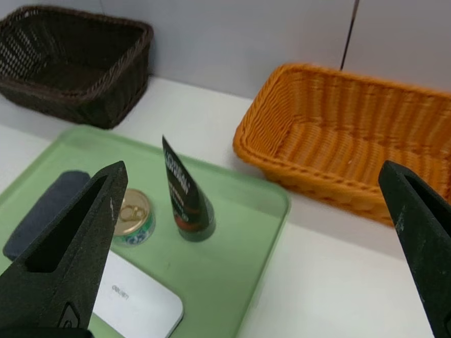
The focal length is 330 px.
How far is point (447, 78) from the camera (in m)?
0.408
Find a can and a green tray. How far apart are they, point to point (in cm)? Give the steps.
Can: at (135, 222), depth ≈ 38.9 cm
Green tray: at (210, 269), depth ≈ 38.5 cm
Gap across the image ≈ 10.3 cm
Depth gap = 38.9 - 38.5 = 0.4 cm
Distance = sqrt(gap across the image^2 + depth gap^2) = sqrt(10.3^2 + 0.4^2) = 10.3 cm
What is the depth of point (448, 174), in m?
0.433
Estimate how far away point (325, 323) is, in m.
0.343
